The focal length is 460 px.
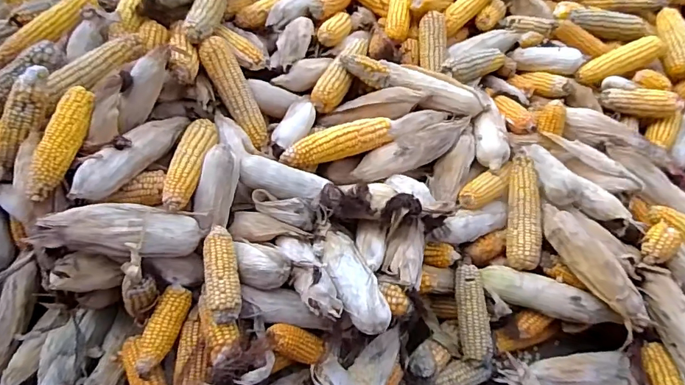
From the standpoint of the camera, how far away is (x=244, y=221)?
2.220 feet

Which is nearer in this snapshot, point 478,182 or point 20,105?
point 20,105

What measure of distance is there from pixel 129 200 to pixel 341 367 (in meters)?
0.392

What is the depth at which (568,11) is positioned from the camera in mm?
1040

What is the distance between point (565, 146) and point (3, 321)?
983 mm

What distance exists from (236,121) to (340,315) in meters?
0.368

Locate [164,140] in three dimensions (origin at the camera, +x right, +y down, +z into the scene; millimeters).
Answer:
(-271, -78, 686)

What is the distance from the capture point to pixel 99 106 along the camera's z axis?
63.7 cm

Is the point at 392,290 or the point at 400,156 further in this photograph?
the point at 400,156

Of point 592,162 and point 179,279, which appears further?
point 592,162

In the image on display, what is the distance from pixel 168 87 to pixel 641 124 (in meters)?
0.911

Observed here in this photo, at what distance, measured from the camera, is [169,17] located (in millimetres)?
790

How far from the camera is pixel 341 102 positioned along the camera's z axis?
840 millimetres

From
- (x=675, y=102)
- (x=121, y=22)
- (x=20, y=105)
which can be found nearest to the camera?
(x=20, y=105)

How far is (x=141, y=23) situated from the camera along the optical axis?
767 mm

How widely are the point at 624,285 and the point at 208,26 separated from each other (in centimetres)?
76.3

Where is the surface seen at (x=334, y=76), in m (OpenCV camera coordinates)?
(-0.016, -0.208, 0.826)

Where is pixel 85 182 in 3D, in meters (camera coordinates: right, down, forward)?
(-0.344, -0.014, 0.598)

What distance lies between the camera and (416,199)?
66.7cm

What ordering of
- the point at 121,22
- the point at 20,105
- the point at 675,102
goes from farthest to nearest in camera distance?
the point at 675,102 → the point at 121,22 → the point at 20,105

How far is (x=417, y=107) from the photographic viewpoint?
0.843m

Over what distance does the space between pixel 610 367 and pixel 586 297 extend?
12.3cm

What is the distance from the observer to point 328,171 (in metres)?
0.778
